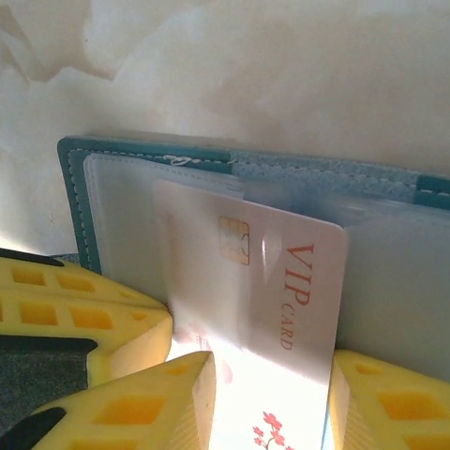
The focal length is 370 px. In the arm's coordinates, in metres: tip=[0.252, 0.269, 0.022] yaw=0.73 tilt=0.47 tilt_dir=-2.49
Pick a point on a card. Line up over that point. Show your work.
Card: at (253, 271)
Going straight down, the gripper lands at: (275, 362)
Offset right in the picture ≈ -0.006 m
Offset up in the picture ≈ 0.024 m
Picture right, in the arm's axes = (cos(yaw), sin(yaw)) = (cos(0.73), sin(0.73)) = (0.745, 0.667)
Picture up, in the arm's axes = (-sin(yaw), cos(yaw)) = (-0.667, 0.745)
Move = offset right × picture right + offset up × picture up = -0.006 × (0.745, 0.667) + 0.024 × (-0.667, 0.745) = (-0.020, 0.014) m
New position = tip + move = (0.252, 0.269) + (-0.020, 0.014) = (0.232, 0.283) m
Length of the move = √((-0.020)² + 0.014²) = 0.024 m
Lined up to begin with (within 0.02 m)? 0.024 ≥ 0.02, so no
